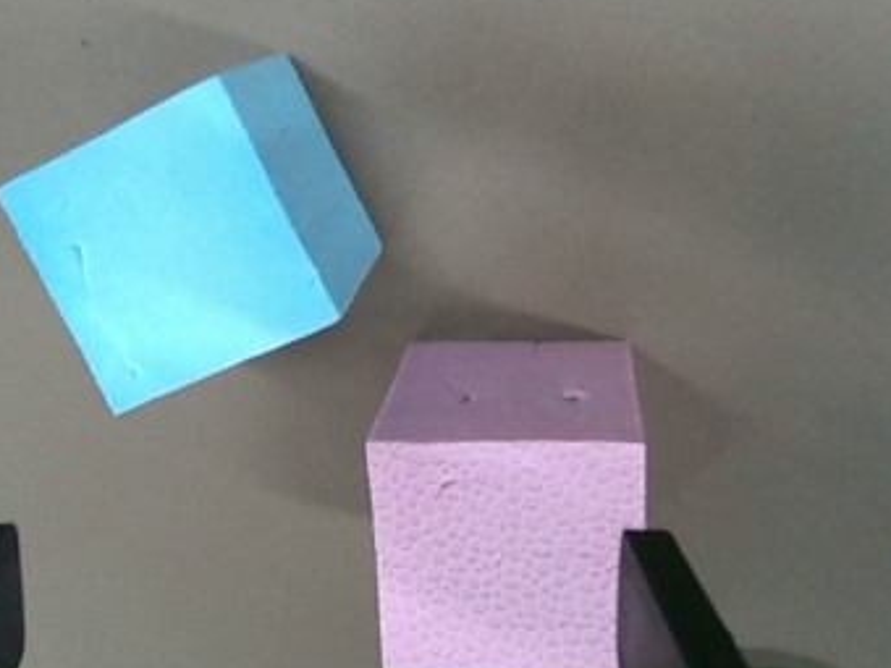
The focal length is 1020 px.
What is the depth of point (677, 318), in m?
0.270
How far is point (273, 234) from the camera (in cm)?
21.8
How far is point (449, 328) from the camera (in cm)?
28.0
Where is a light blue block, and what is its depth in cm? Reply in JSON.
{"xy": [182, 237], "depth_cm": 22.2}
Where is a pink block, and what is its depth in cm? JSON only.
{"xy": [507, 512], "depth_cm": 22.3}
